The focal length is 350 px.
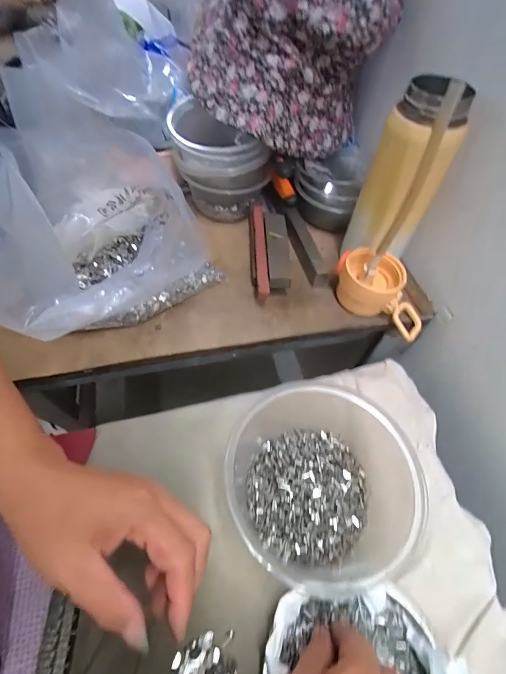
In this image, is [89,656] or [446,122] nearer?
[89,656]

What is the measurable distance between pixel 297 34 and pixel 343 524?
436mm

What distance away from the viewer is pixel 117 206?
0.345 meters

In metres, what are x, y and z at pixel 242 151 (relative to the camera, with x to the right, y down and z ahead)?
(-0.011, -0.195, 0.367)

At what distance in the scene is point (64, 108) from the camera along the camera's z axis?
36.6 centimetres

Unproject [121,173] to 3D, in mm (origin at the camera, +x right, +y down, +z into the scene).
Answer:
(-149, -186, 396)

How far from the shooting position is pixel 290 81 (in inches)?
13.90

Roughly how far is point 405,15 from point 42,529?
51.1 centimetres

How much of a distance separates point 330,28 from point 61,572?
0.460 m

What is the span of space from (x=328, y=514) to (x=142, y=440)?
0.174 m

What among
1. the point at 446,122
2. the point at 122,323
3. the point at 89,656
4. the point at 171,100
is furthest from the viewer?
the point at 171,100

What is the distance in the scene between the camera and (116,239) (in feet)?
1.329

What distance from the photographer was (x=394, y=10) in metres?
0.305

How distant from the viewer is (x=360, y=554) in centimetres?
26.9

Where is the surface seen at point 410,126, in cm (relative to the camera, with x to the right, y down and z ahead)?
(12.9, -17.3, 28.6)

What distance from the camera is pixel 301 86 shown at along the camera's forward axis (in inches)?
14.25

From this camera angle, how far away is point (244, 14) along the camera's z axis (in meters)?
0.328

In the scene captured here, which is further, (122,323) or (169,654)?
(122,323)

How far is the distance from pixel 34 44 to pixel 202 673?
0.548m

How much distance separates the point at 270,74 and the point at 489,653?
0.522 meters

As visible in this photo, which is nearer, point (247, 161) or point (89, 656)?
point (89, 656)

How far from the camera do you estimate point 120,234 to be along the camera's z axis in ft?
1.331

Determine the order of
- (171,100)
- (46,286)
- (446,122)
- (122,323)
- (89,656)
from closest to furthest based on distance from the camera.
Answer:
(89,656) < (446,122) < (46,286) < (122,323) < (171,100)
